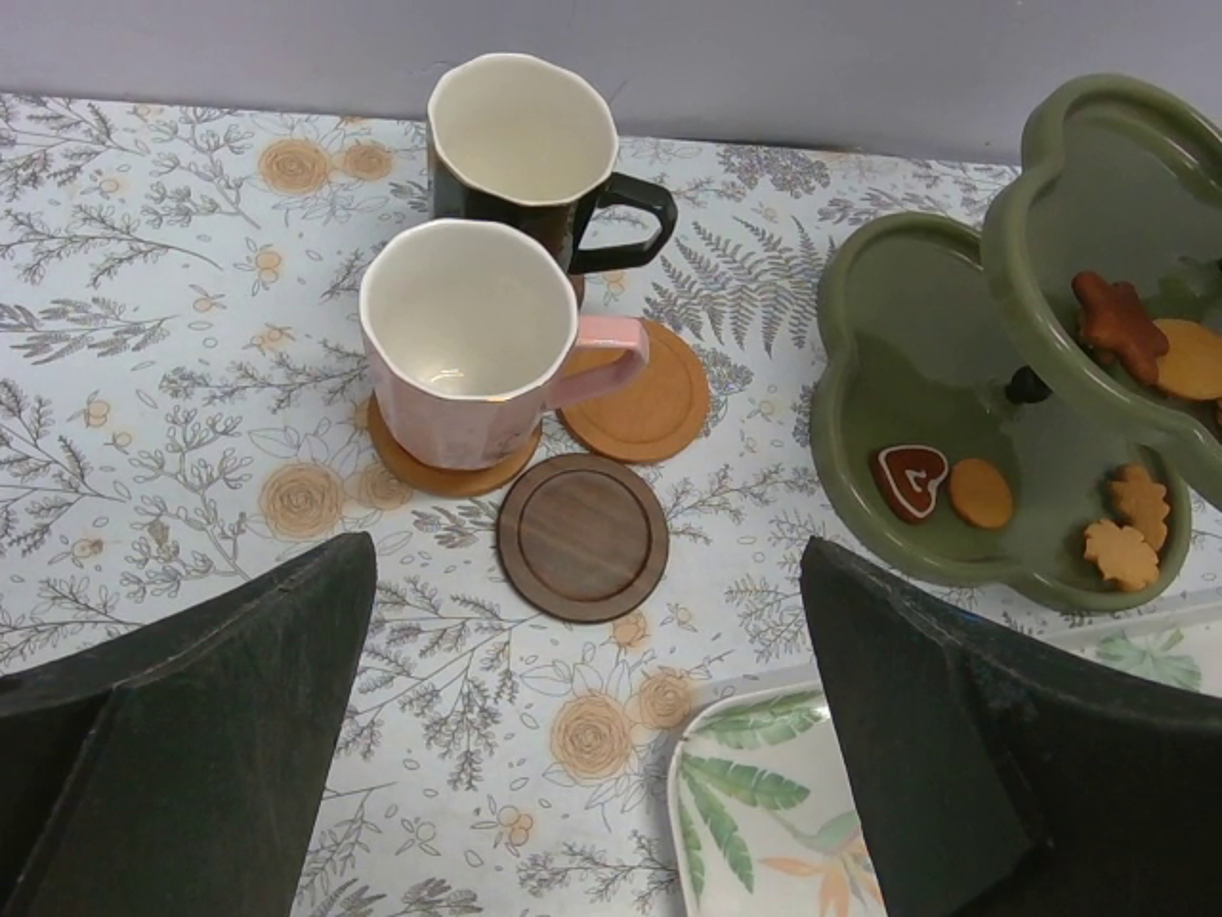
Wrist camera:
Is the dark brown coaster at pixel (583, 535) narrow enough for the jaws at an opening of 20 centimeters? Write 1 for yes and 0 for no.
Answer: 1
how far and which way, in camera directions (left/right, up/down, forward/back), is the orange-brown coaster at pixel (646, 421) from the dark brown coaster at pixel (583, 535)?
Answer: 3.4 centimeters to the right; 6.0 centimeters up; 2.9 centimeters forward.
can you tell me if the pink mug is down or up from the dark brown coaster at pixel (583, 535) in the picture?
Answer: Up.
